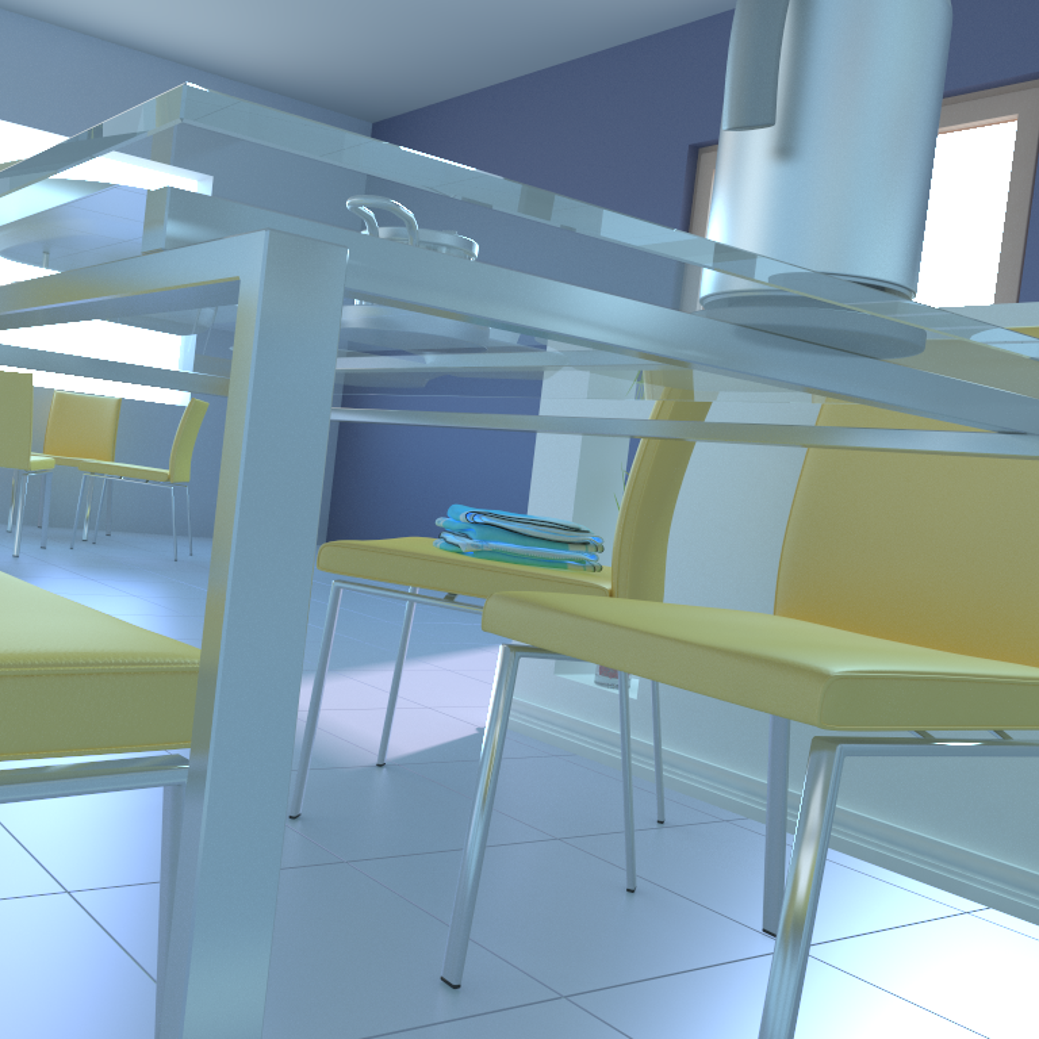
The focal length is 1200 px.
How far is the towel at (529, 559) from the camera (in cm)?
170.3
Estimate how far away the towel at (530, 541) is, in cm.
169.9
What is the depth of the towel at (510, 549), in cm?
169.8
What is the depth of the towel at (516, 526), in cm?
169.5
